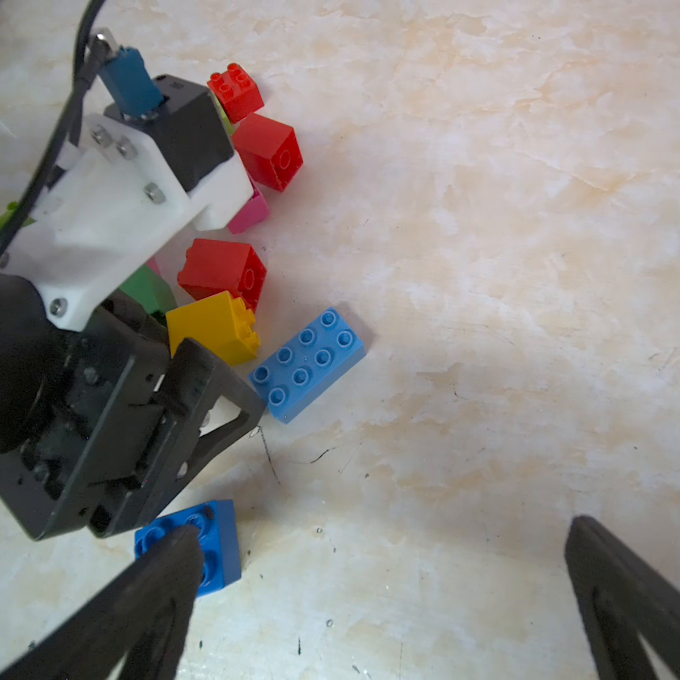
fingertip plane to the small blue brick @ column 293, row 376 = 120 mm
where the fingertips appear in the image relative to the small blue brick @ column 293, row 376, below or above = below
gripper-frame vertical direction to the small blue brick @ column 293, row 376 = down
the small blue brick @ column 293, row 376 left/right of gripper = left
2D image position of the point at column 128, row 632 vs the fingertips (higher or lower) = lower
